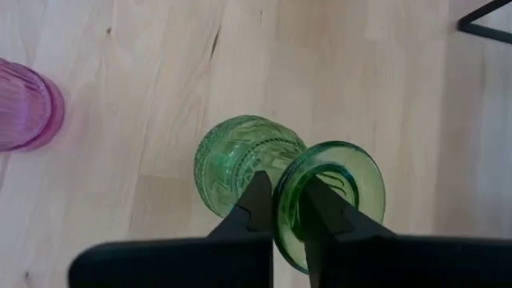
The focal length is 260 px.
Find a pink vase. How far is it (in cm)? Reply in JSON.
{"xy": [30, 96], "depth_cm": 17.1}
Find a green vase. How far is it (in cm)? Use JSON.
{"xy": [250, 145], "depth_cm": 13.7}
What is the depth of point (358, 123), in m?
0.251
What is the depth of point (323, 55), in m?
0.250
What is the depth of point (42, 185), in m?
0.198
